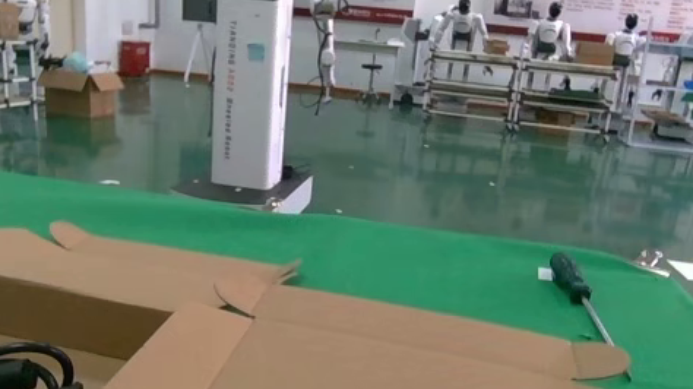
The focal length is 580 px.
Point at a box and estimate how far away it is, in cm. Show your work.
Pixel: (81, 95)
Edge pixels: (48, 91), (116, 96)
Size in pixels = √((116 - 48)² + (96 - 91)²) = 68 px
Physical size ≈ 59.4 cm
Distance = focal length × physical size / size in pixels = 580 × 59.4 / 68 = 506.6 cm
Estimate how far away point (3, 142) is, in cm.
410.6
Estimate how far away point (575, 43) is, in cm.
603.6
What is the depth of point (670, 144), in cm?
568.3
